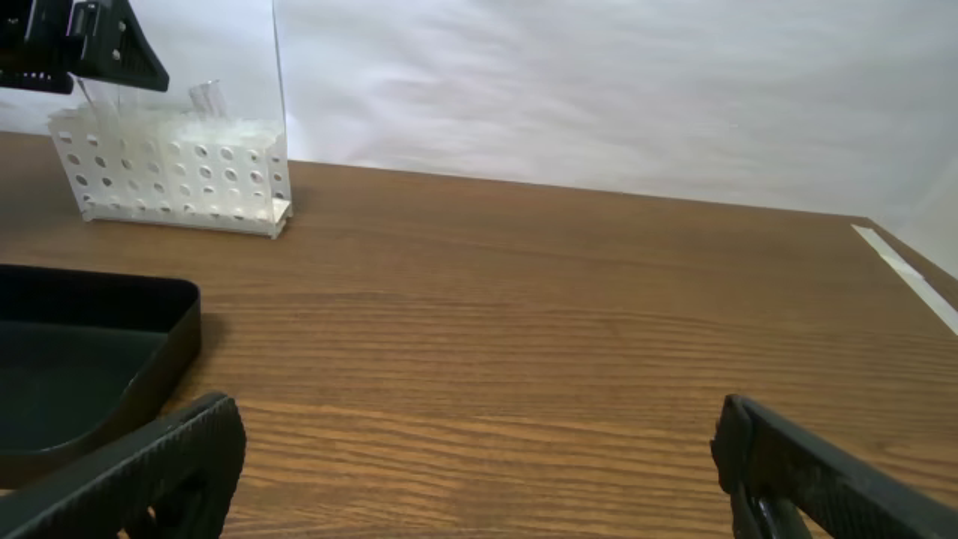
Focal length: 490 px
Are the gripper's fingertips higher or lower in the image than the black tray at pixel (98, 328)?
Lower.

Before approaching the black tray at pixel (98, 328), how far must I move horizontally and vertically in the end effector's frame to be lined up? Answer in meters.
Left: 0.266 m, then down: 0.119 m.

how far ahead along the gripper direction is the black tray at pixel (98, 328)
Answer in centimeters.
20.0 cm.

